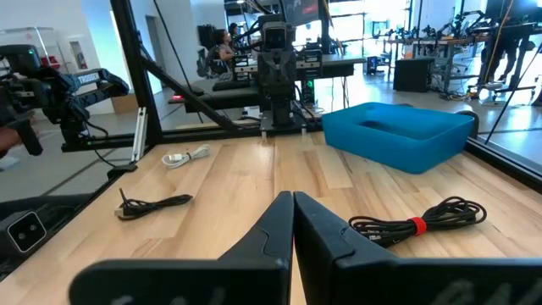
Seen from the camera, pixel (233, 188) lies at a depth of 0.49m.
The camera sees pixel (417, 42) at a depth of 3.92m.
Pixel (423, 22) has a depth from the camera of 4.07m.
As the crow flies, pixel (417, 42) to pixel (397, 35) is 0.42m.
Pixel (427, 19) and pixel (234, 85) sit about 4.22m from each other.
